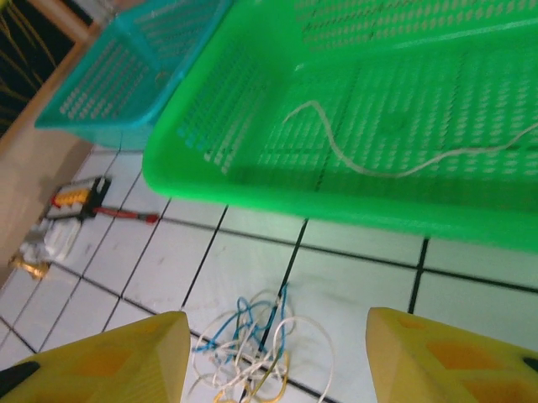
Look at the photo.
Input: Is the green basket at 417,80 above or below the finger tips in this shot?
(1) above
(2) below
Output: (1) above
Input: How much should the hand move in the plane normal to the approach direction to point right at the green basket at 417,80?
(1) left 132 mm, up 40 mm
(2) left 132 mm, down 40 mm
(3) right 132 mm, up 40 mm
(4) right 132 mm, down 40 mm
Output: (3) right 132 mm, up 40 mm
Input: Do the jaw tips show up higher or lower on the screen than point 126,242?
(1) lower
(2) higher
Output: (1) lower
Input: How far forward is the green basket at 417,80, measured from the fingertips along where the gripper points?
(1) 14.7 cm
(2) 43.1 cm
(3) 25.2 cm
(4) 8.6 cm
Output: (3) 25.2 cm
